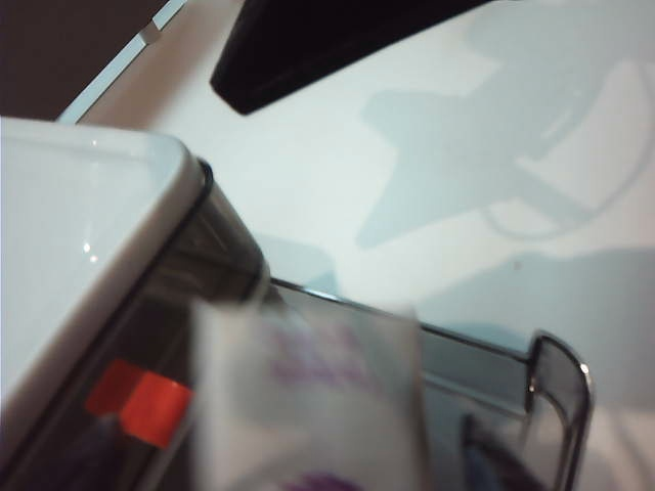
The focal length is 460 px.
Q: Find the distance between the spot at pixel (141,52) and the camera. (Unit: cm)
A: The camera is 58.7 centimetres from the spot at pixel (141,52).
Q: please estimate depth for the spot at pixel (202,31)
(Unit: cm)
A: Roughly 57.0 centimetres.
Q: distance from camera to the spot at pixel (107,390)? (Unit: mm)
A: Looks like 118 millimetres.
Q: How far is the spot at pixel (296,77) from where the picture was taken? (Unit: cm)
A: I'd say 11.0 centimetres.
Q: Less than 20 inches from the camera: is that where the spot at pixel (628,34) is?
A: Yes.
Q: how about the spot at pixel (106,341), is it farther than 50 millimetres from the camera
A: Yes.
